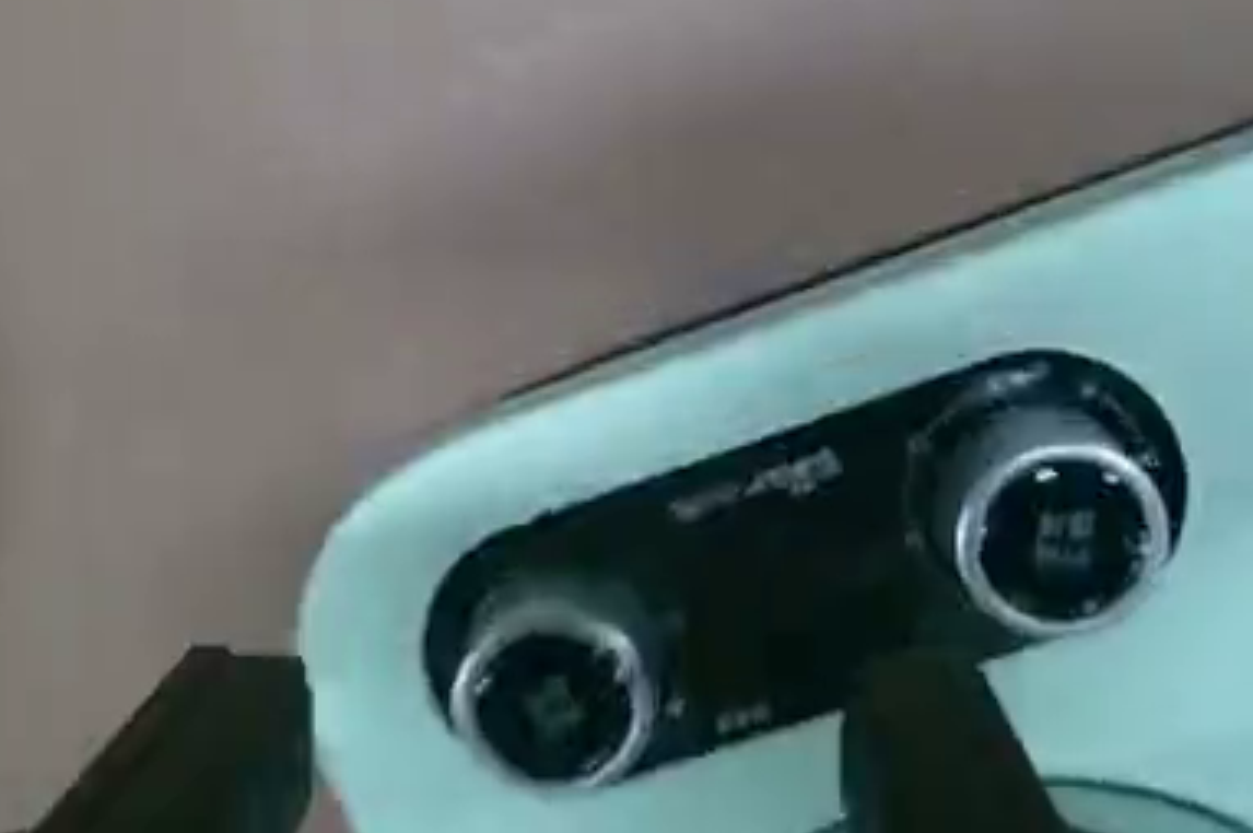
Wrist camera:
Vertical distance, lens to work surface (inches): 10.2
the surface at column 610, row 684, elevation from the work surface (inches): 2.8
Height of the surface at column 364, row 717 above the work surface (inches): 2.1
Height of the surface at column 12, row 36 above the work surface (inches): 0.0
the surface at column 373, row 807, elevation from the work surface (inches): 2.1
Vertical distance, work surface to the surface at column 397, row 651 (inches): 2.1
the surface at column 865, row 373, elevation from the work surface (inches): 2.2
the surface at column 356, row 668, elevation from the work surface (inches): 2.1
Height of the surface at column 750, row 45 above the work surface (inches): 0.0
